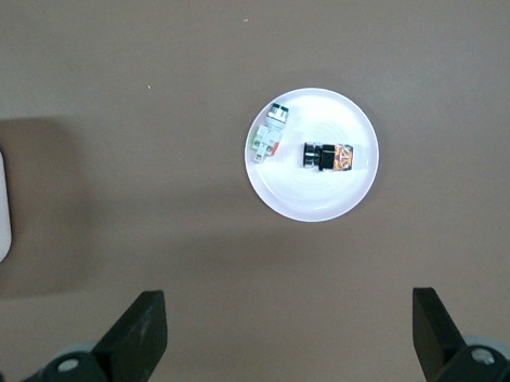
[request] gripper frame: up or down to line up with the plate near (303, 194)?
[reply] down
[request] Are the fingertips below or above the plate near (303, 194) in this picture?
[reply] below
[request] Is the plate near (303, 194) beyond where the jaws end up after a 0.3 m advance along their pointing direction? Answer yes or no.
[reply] yes
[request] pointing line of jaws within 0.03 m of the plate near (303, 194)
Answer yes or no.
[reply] no
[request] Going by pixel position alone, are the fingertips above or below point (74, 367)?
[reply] above
